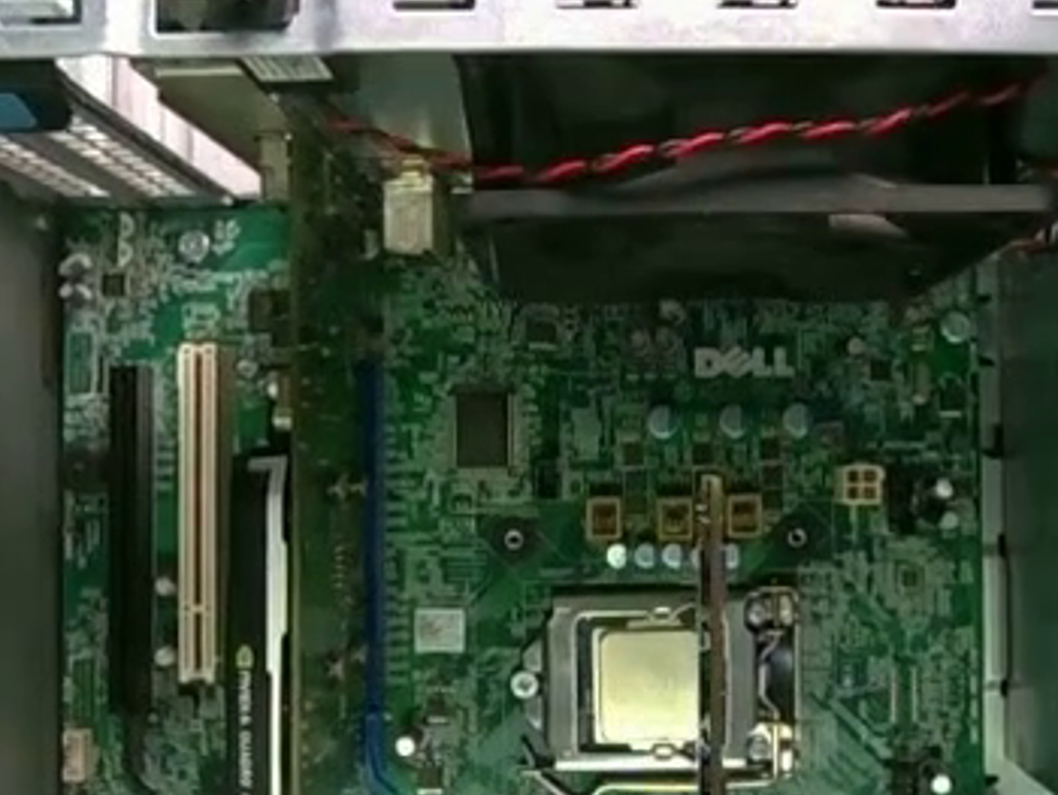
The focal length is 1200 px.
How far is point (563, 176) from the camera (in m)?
0.17
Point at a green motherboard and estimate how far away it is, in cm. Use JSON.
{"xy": [506, 467], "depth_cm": 31.8}
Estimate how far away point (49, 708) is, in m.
0.31
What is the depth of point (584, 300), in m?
0.28
